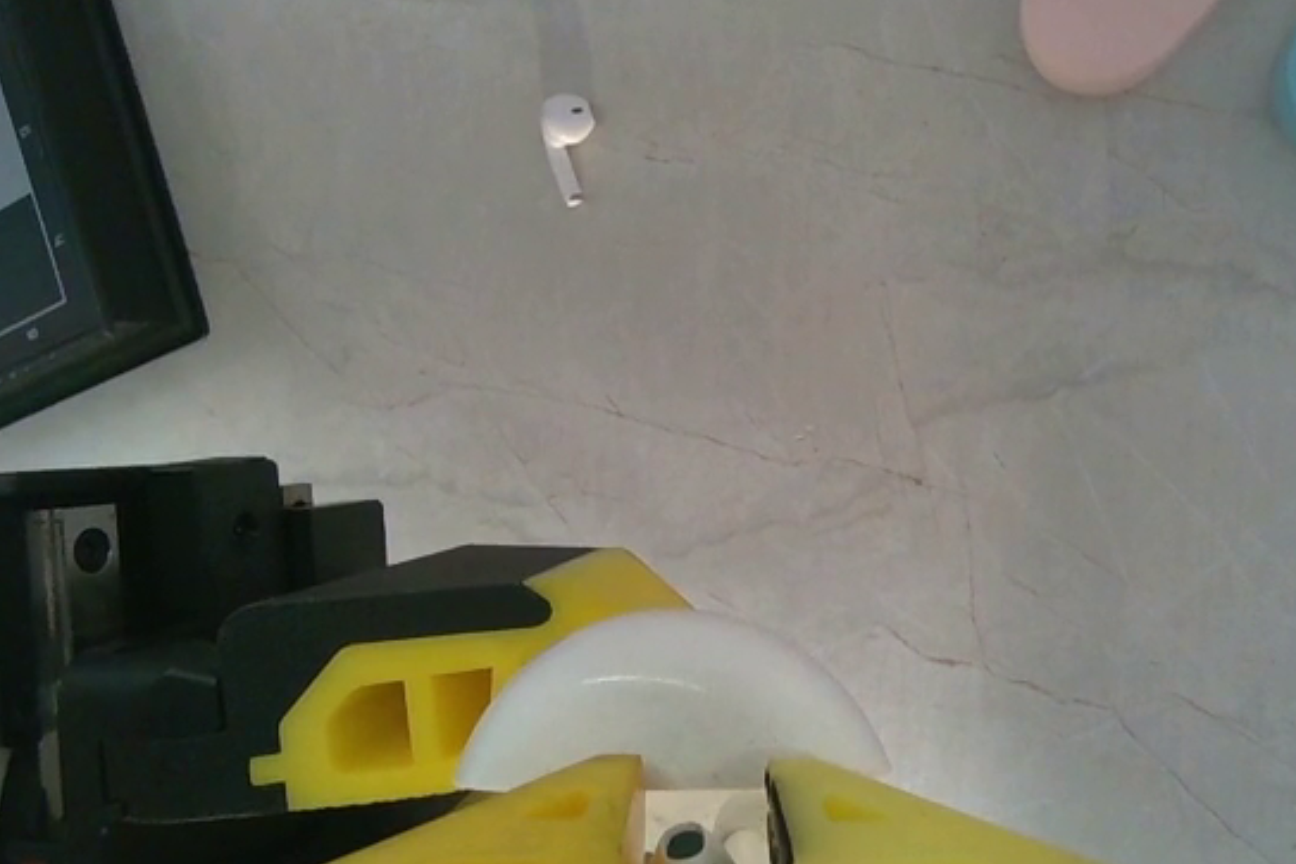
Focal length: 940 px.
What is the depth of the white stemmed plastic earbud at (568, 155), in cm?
28.5
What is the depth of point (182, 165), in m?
0.354
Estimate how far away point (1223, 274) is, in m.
0.240
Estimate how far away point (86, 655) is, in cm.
11.8
